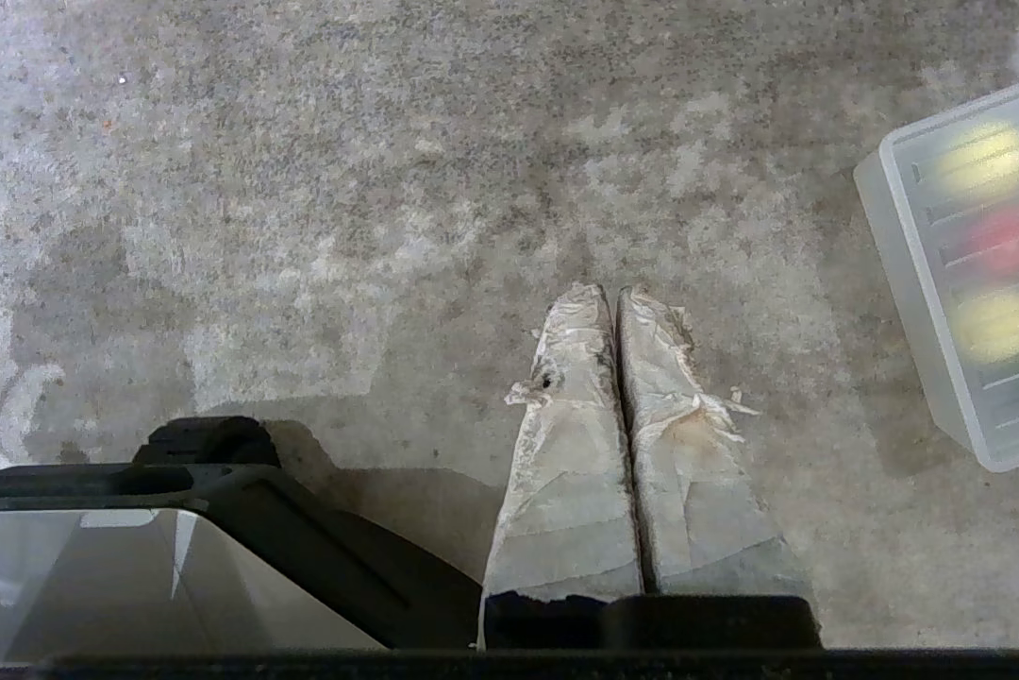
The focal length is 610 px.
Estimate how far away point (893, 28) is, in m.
0.503
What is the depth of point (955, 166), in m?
0.448
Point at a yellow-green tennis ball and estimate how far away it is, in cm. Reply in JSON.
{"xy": [986, 163], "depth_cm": 45.0}
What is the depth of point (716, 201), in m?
0.525
